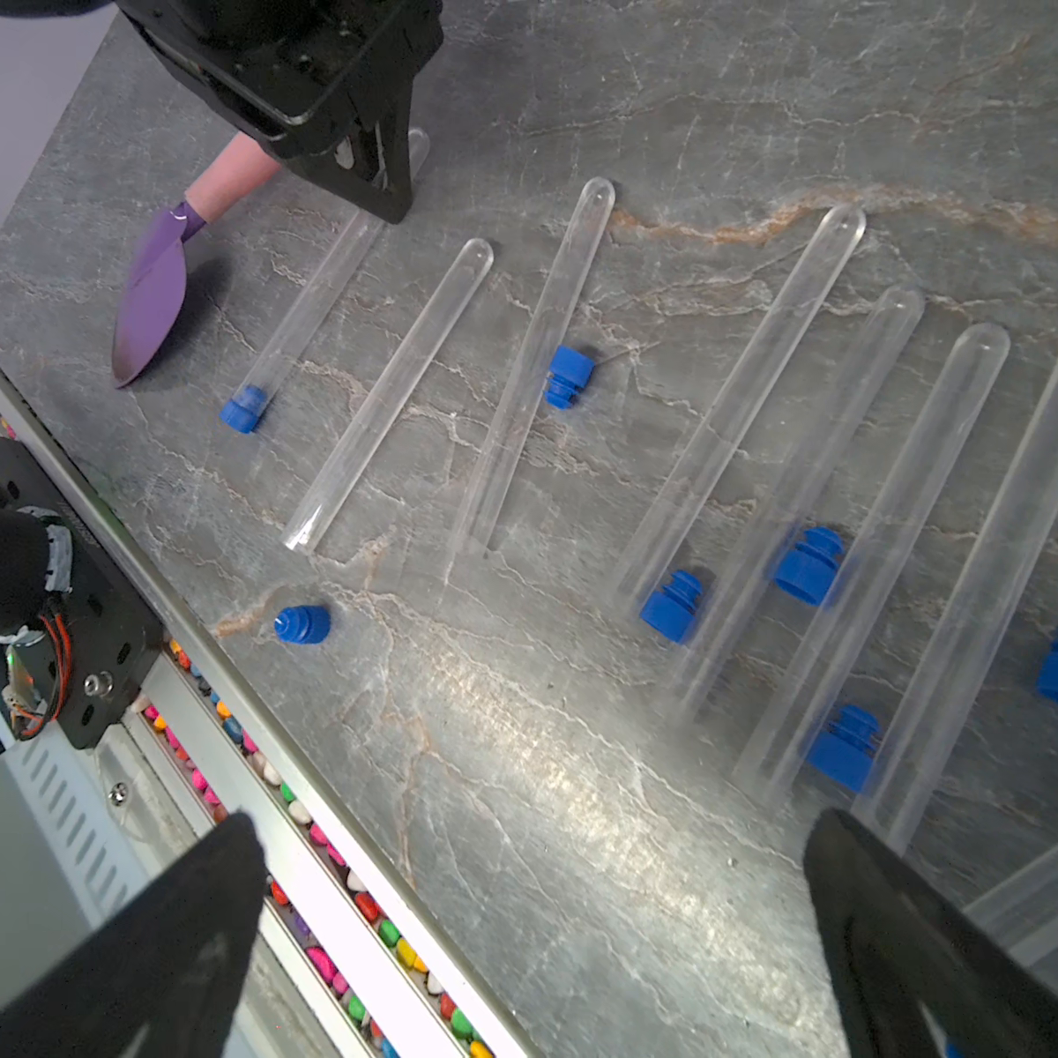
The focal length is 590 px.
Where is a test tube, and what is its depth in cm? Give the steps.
Pixel: (336, 479)
Edge pixels: (292, 549), (485, 241)
Span in pixels = √((485 − 292)² + (549 − 241)²) = 363 px
Actual span ≈ 15.6 cm
Distance from the camera = focal length × actual span ÷ span in pixels = 590 × 15.6 ÷ 363 = 25.4 cm
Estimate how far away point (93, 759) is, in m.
0.30
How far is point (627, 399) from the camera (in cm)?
22.6
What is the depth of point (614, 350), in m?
0.23
